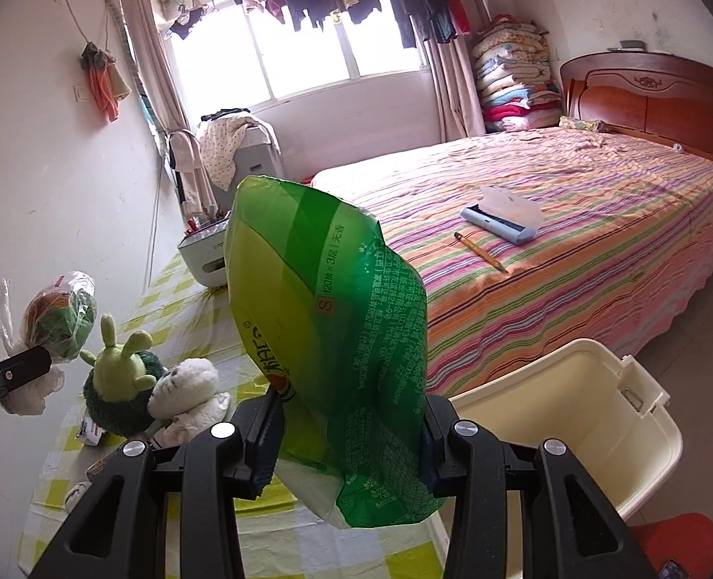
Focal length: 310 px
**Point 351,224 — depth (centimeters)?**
8.3

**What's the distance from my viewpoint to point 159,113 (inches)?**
50.9

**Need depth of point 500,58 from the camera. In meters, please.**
1.798

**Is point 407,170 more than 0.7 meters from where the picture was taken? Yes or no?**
yes

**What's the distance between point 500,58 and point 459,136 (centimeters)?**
91.0

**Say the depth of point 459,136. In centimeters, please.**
254.7

